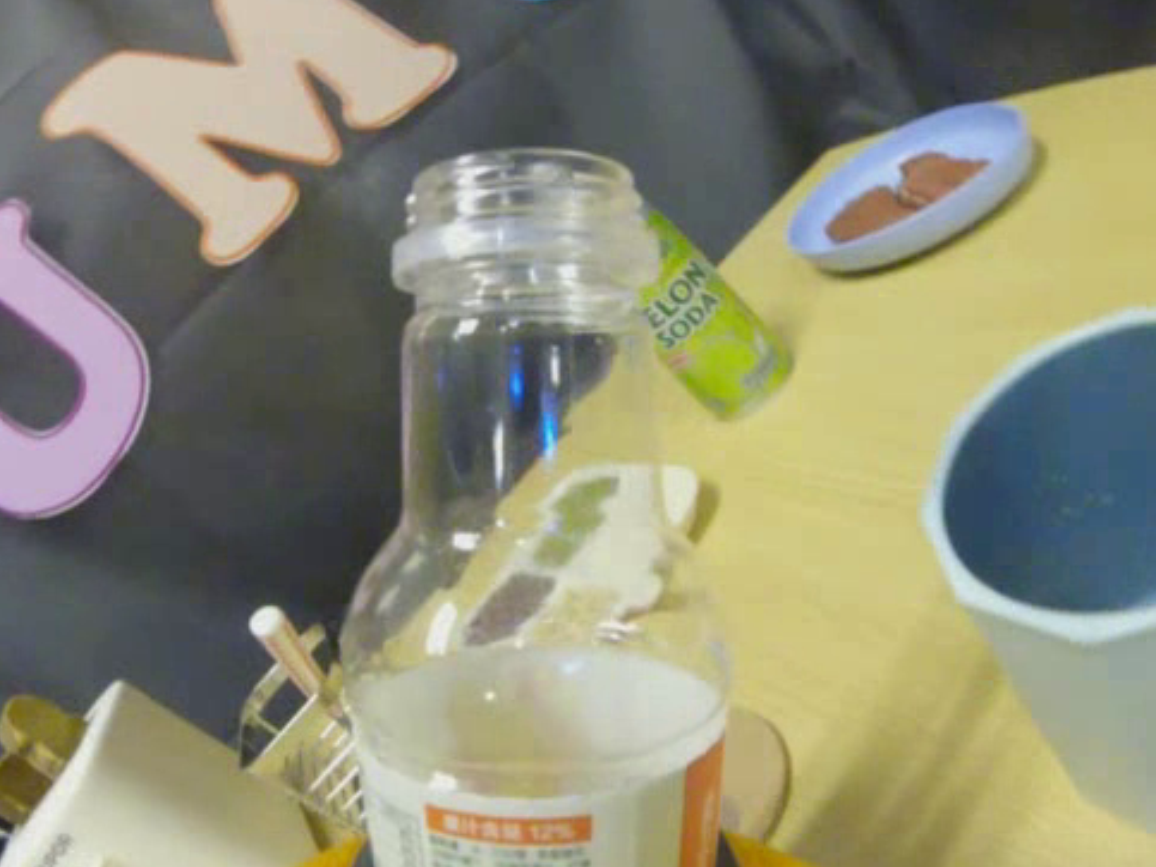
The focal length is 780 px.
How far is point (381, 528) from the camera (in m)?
0.737
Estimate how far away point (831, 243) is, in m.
0.496
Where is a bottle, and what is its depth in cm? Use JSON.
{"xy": [539, 695], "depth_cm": 9.8}
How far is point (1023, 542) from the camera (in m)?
0.154
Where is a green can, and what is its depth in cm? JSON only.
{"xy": [719, 348], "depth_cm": 39.6}
